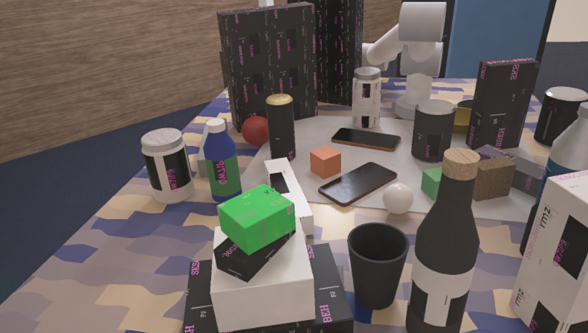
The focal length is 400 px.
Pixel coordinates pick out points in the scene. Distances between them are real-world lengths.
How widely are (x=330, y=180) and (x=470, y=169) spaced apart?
424 millimetres

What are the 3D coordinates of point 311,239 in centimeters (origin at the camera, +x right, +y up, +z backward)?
(2.8, -11.2, -62.2)

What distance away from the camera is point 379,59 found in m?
1.136

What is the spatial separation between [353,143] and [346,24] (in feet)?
1.040

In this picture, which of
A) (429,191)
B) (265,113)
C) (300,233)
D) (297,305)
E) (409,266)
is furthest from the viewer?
(265,113)

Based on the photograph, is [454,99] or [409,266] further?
[454,99]

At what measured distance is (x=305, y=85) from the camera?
0.981 meters

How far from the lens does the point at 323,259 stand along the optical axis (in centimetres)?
51.8

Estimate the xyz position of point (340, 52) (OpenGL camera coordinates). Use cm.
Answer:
(11.9, 29.0, -102.6)

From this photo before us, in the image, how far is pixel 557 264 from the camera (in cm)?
40.8

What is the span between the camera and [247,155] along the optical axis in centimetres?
87.2

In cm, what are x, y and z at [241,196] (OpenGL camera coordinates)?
(-5.6, -3.3, -43.2)

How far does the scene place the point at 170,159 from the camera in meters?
0.680

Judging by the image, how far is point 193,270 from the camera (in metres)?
0.514

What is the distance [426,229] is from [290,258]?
0.477 ft

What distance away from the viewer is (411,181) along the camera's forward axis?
0.743 meters

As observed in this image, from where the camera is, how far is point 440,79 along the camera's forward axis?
1.236 m

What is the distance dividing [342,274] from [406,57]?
587 millimetres

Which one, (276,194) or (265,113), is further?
(265,113)

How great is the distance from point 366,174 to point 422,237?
36.5cm

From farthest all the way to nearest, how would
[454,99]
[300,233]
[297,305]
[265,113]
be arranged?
1. [454,99]
2. [265,113]
3. [300,233]
4. [297,305]

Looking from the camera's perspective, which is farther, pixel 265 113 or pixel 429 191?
pixel 265 113

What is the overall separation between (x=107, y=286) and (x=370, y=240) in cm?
36.6
